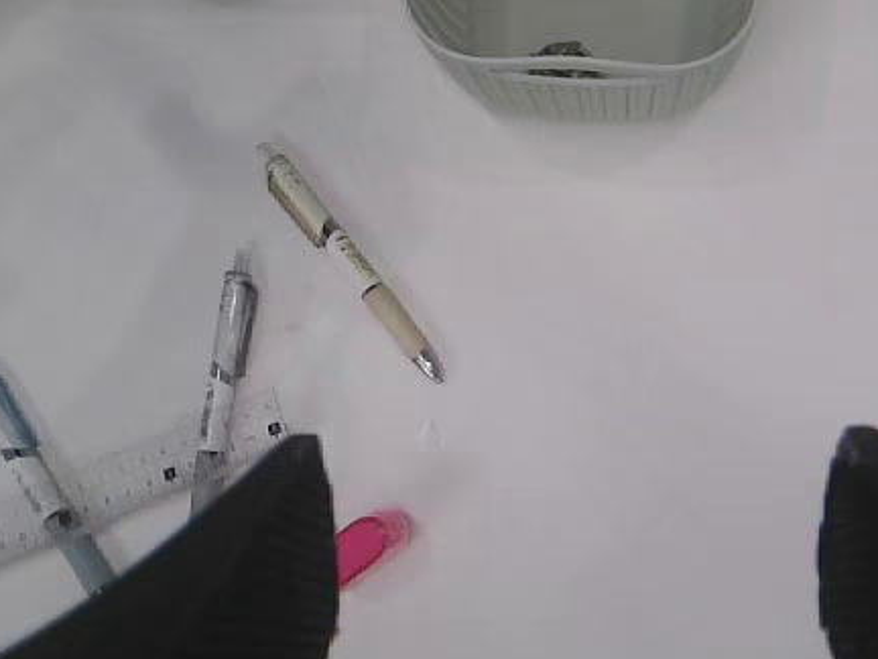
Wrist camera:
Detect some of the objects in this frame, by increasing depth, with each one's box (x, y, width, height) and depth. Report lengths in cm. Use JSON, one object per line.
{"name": "pink marker", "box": [337, 511, 76, 79], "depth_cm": 41.3}
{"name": "silver pen", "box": [191, 250, 67, 265], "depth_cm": 47.0}
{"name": "beige pen", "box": [258, 144, 187, 240], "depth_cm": 48.2}

